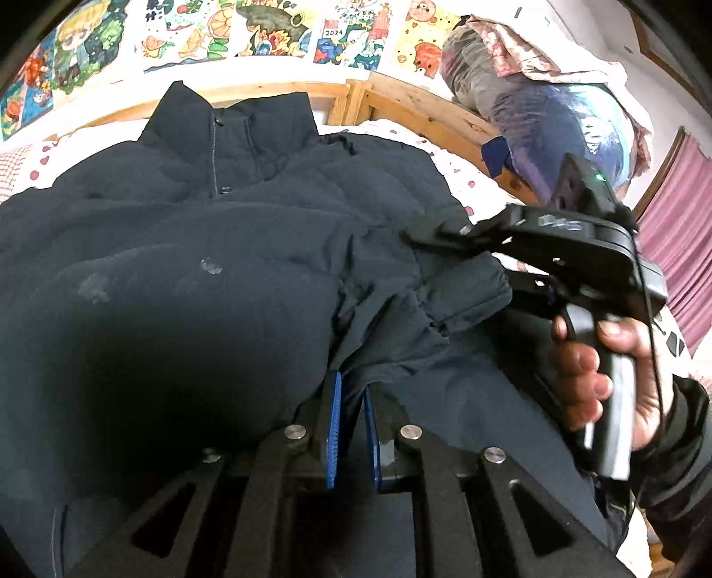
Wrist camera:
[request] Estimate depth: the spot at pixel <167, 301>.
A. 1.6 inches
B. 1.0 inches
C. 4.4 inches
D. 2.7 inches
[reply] C
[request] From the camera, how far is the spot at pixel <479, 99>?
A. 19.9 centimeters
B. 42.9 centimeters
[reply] B
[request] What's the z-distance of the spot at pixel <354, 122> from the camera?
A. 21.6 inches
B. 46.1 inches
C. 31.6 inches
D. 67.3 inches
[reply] C
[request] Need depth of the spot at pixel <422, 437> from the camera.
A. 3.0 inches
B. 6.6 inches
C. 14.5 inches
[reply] A
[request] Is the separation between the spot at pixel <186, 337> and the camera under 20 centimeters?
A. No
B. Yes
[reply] B
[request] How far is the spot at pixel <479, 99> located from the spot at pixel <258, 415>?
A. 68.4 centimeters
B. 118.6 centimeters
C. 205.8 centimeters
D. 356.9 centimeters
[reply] A
